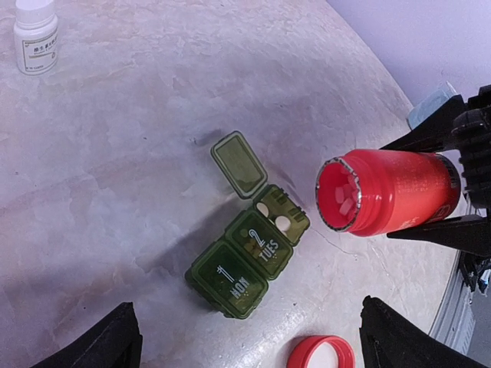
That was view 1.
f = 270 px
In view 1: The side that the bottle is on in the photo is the right.
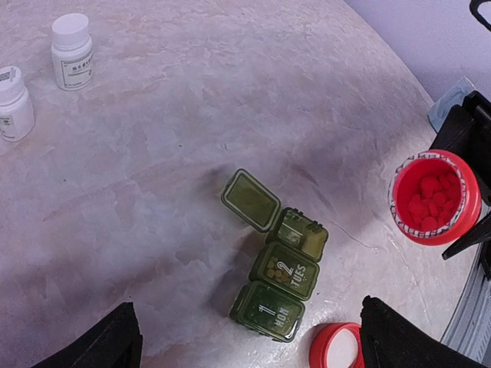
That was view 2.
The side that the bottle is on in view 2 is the left.
